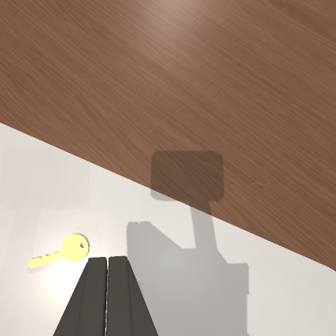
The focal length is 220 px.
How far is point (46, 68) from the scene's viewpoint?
204 millimetres

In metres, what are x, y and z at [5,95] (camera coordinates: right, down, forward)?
(-0.164, -0.073, 0.188)

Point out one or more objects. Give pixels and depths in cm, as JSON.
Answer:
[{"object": "key", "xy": [66, 251], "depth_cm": 16.3}]

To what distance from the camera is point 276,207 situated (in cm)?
21.4

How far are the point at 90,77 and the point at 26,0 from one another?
0.424 feet

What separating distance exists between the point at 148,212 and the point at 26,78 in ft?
0.59

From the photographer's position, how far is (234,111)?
0.762 ft

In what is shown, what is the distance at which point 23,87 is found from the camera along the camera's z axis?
0.19m

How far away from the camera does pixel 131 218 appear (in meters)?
0.18

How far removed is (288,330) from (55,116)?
260 mm

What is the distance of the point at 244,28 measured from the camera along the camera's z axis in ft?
0.86

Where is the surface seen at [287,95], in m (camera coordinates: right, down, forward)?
(0.110, -0.071, 0.249)

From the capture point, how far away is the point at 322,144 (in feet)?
0.79

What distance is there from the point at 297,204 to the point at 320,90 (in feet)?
0.39

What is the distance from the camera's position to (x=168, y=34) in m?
0.24
